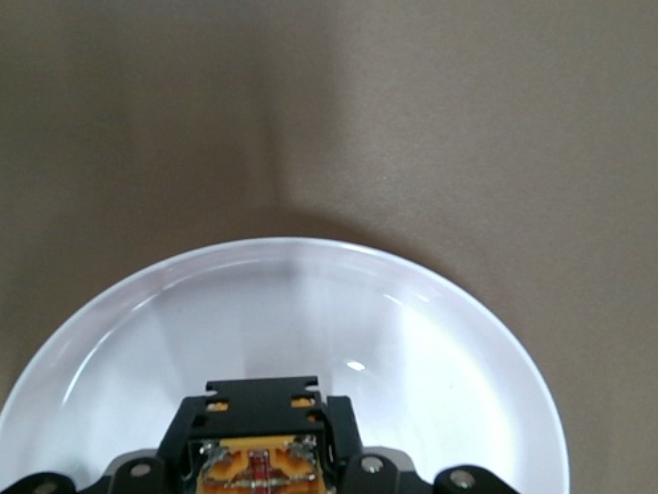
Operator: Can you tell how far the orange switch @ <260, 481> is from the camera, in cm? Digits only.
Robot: 12.0
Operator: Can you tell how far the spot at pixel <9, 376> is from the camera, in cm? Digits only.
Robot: 16.2
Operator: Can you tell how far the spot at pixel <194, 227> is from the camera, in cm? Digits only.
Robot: 15.9
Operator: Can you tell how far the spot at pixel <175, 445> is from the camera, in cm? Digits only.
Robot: 12.7
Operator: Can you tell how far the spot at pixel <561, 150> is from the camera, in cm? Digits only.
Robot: 16.6
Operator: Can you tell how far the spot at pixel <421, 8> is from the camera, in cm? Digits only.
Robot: 15.2
